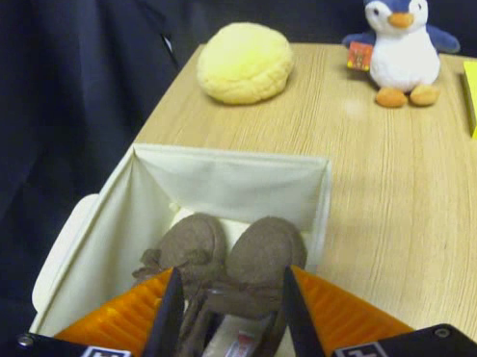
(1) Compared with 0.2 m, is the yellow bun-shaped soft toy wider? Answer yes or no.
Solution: No
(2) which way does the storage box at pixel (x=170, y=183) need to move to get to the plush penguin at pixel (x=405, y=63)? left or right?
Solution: right
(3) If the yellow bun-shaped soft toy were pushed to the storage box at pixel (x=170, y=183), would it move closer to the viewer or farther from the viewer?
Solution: closer
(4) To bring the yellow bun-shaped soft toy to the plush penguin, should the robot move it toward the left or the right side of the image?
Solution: right
